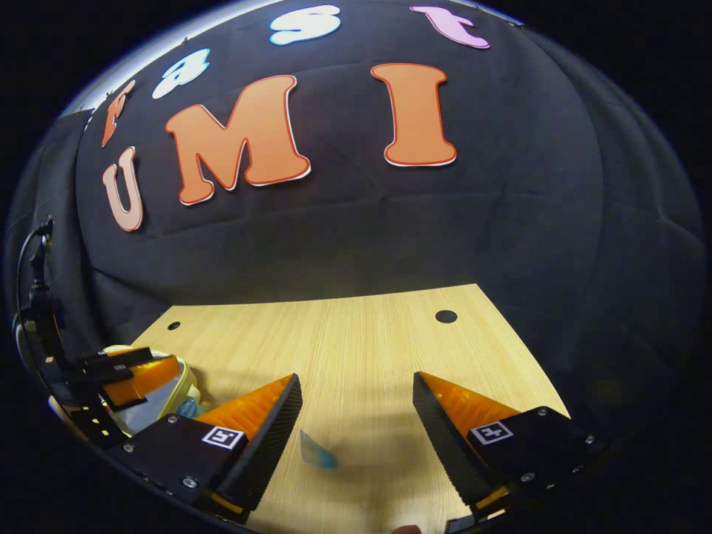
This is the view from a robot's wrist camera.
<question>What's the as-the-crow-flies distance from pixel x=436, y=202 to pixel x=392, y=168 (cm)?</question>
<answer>~13.2 cm</answer>
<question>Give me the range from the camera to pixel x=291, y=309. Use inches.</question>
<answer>~25.5 in</answer>
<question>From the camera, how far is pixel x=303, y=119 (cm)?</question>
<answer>~39.0 cm</answer>
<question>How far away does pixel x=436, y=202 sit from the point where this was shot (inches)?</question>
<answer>~19.7 in</answer>
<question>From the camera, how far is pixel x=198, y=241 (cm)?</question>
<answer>~55.3 cm</answer>
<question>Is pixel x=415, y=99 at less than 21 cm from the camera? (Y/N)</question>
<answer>N</answer>
